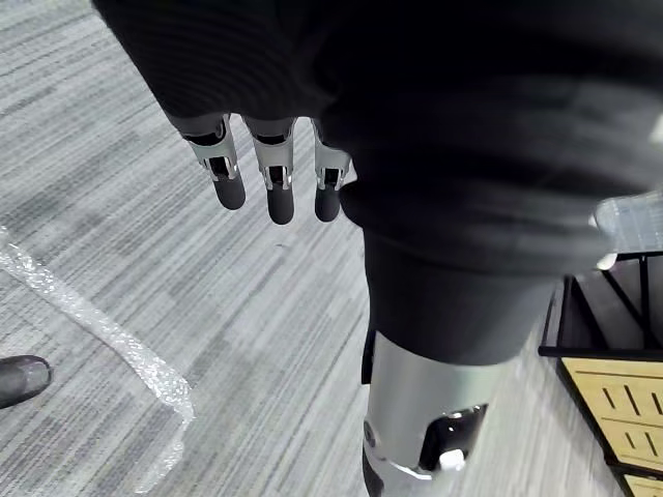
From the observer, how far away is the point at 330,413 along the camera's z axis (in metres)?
0.71

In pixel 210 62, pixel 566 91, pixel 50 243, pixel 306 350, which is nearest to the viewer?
pixel 566 91

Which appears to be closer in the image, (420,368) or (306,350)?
(420,368)

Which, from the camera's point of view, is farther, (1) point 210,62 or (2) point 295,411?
(2) point 295,411

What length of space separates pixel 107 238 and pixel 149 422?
314 millimetres

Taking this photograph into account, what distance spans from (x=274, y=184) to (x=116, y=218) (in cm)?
51.2

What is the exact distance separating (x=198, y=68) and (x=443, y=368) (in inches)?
3.34

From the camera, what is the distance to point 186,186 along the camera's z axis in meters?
0.62

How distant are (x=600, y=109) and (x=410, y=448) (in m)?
0.08

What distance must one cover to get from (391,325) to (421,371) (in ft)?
0.04

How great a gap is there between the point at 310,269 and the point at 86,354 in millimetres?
433

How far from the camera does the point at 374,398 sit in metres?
0.08

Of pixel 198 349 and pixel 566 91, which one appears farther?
pixel 198 349

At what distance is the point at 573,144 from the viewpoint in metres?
0.05

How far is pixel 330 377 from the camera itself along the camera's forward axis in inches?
28.66

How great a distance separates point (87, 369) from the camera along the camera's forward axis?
486mm

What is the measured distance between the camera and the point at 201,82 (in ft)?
0.25

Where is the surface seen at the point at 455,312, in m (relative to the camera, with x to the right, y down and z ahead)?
(0.022, 0.010, 0.060)

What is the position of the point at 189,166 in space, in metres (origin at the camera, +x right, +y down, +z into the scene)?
(-0.305, -0.189, 0.635)

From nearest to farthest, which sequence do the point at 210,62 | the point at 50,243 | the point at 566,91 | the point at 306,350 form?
the point at 566,91 → the point at 210,62 → the point at 50,243 → the point at 306,350

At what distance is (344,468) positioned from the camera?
70.5cm

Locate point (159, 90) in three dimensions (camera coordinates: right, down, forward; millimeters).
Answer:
(-48, -45, 83)

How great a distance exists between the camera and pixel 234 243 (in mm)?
652
